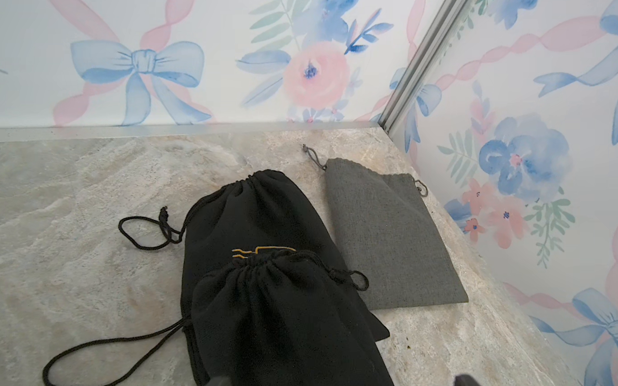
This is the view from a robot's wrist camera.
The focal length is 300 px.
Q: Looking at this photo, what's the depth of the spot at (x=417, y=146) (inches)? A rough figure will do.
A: Around 28 in.
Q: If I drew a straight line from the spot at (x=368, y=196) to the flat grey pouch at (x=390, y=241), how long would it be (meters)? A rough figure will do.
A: Around 0.08 m.
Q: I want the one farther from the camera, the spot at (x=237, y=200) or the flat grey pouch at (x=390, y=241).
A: The flat grey pouch at (x=390, y=241).
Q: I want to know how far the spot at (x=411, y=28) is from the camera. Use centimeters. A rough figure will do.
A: Around 57 cm.
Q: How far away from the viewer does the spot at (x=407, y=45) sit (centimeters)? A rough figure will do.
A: Around 59 cm.
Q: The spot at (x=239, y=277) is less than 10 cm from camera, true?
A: No.
